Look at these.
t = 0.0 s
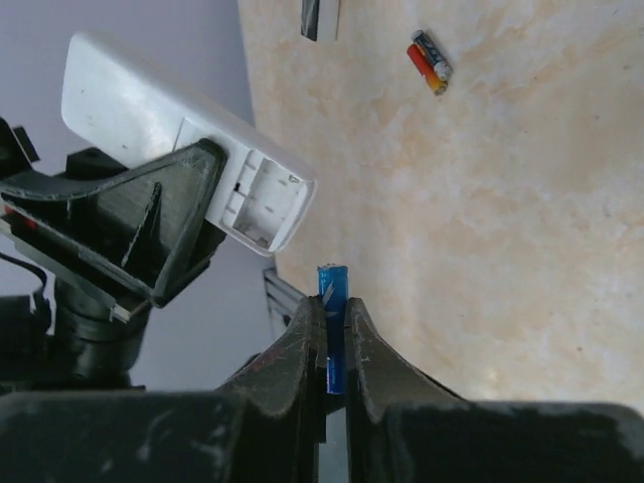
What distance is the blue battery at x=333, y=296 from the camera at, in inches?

5.2 inches

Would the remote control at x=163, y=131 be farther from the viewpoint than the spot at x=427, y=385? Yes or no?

yes

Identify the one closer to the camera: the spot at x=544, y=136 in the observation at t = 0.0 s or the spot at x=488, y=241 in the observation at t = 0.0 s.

the spot at x=544, y=136 in the observation at t = 0.0 s

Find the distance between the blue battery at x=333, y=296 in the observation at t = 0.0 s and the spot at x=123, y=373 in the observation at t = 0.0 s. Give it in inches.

9.5 inches

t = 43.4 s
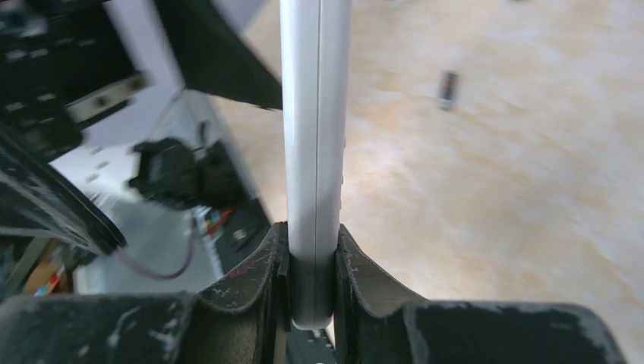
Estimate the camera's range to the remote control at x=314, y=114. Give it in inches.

3.2 inches

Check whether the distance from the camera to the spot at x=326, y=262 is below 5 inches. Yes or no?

yes

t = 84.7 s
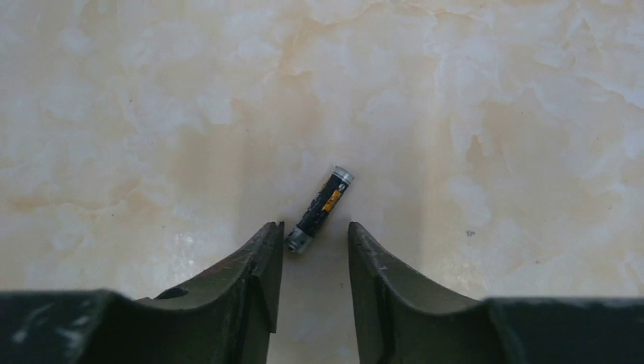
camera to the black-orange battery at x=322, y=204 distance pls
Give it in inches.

5.9 inches

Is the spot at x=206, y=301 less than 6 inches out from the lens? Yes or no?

yes

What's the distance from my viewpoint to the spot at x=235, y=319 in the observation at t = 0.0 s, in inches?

30.2 inches

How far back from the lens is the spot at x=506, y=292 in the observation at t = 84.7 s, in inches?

5.8 inches

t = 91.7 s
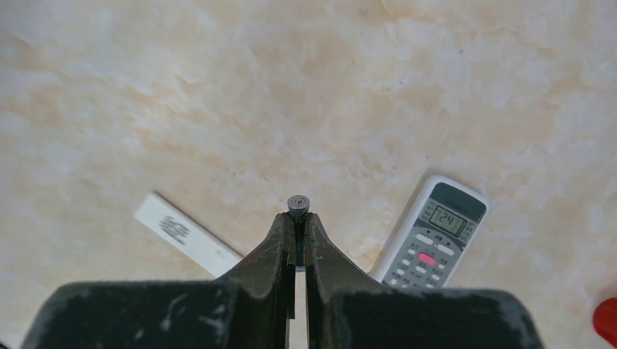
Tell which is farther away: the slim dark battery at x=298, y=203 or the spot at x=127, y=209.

the spot at x=127, y=209

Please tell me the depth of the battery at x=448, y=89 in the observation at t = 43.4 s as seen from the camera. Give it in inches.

13.8 inches

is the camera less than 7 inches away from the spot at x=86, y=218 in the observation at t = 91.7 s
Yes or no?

no

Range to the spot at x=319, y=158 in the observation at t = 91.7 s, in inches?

10.7 inches

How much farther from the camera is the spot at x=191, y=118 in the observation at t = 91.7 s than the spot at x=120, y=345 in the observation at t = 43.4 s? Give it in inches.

9.6 inches

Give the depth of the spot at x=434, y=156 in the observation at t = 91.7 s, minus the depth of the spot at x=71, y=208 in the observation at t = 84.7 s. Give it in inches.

4.3 inches

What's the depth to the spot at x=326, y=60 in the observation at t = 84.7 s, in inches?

6.4 inches

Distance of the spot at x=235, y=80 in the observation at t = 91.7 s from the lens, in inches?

10.6 inches

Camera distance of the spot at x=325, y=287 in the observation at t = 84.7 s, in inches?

5.9 inches

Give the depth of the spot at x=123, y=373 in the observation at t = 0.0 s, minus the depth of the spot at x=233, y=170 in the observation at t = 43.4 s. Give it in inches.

-8.6 inches

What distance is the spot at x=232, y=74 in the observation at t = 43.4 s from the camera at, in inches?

6.1 inches

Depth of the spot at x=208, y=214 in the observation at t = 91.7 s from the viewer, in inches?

11.0 inches

